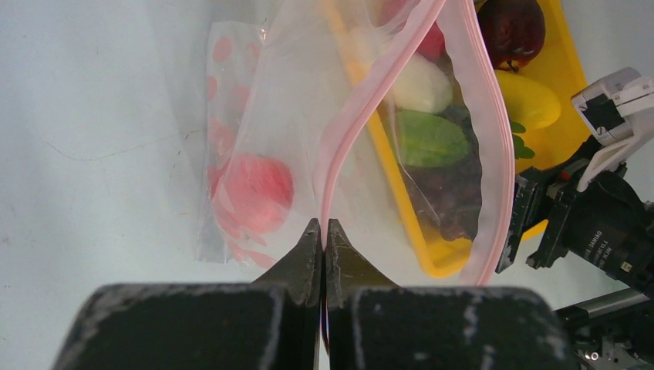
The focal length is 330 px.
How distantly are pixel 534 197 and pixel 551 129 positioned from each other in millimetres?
222

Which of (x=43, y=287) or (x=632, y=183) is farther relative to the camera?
(x=632, y=183)

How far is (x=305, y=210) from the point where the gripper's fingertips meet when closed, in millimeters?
218

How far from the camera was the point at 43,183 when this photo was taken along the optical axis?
340 millimetres

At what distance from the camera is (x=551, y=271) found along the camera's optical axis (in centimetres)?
42.4

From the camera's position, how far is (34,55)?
338mm

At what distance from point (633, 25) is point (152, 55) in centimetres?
60.3

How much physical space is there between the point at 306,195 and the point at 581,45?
405 millimetres

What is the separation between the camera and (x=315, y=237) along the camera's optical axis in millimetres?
121

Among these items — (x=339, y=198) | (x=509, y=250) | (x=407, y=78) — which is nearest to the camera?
(x=509, y=250)

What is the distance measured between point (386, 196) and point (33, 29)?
1.354 ft

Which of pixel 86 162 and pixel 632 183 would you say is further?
pixel 632 183

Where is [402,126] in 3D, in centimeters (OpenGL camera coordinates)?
(7.6, 6.2, -34.8)

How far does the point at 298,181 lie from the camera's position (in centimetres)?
36.7

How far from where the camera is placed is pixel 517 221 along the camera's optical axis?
0.253m

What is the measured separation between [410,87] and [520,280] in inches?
11.16

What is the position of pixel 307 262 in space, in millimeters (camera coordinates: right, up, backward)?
(-6, -22, -96)

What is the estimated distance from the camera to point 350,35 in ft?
1.225

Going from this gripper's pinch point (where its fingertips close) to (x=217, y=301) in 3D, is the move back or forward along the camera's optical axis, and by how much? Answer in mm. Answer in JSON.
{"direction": "back", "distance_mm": 116}

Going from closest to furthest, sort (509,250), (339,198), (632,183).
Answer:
(509,250)
(339,198)
(632,183)

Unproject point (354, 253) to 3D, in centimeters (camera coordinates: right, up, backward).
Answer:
(0.8, -2.2, -10.4)

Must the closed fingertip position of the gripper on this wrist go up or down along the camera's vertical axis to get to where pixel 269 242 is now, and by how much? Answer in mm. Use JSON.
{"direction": "down", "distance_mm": 43}

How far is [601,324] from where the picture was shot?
0.422m

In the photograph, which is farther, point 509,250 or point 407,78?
point 407,78

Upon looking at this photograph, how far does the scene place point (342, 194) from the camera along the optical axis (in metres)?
0.384

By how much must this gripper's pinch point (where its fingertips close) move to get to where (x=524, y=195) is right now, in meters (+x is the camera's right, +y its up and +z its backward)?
(0.144, 0.012, -0.091)

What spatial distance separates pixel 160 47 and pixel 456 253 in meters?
0.387
